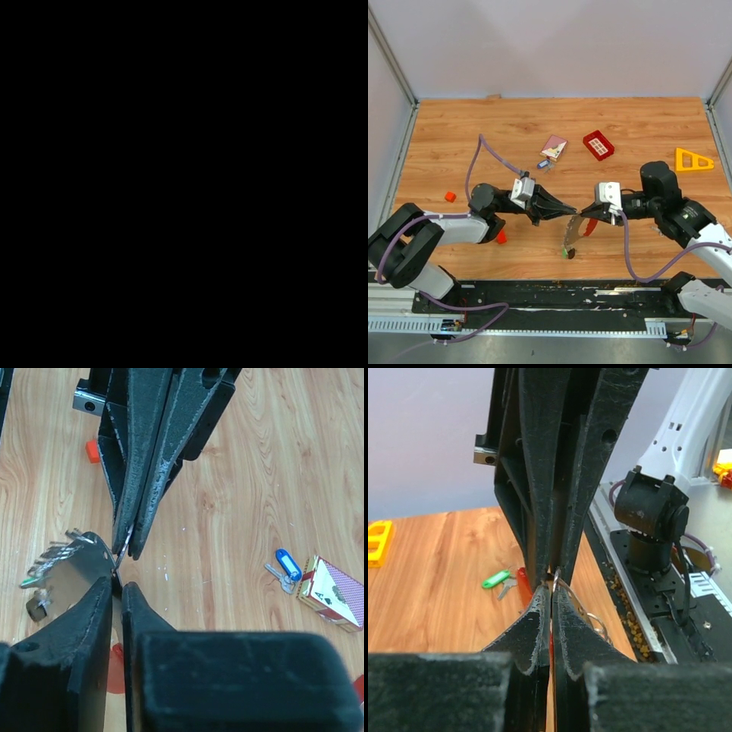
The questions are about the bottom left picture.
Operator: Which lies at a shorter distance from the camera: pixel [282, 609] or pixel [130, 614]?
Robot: Pixel [130, 614].
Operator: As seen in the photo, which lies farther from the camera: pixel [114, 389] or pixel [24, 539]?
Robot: Pixel [24, 539].
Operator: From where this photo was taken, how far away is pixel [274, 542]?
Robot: 0.482 metres.
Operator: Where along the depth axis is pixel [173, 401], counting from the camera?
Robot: 0.132 metres.
